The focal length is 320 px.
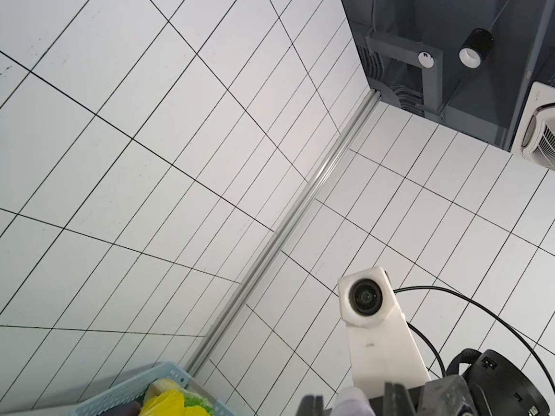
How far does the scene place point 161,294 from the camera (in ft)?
2.399

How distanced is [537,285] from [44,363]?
0.927m

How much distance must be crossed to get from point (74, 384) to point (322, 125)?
2.422 ft

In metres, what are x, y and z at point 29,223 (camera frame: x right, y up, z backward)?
(-0.330, -0.022, -0.507)

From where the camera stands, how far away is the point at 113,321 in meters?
0.676

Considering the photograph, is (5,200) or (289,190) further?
(289,190)

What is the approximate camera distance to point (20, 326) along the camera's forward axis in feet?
1.836

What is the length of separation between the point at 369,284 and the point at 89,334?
0.641m

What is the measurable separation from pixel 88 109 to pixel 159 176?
0.469 feet

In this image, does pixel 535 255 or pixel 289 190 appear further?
pixel 289 190

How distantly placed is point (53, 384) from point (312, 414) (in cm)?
73.5

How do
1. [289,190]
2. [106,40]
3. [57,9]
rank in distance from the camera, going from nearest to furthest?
[57,9] < [106,40] < [289,190]

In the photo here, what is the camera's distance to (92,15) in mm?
452

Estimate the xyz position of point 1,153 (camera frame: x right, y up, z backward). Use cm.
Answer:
(-32.3, 5.9, -45.5)

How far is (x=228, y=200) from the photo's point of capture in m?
0.742

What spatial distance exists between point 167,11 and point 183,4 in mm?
26

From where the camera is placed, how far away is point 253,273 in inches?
35.27

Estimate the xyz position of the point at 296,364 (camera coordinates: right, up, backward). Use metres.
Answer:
(0.050, -0.354, -0.768)

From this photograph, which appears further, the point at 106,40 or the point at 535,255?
the point at 535,255

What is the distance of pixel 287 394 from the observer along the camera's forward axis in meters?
0.755

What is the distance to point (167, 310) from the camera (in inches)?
30.04

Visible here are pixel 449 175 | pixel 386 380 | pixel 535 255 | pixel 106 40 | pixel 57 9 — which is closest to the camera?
pixel 386 380

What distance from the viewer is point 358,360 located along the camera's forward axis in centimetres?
16.6
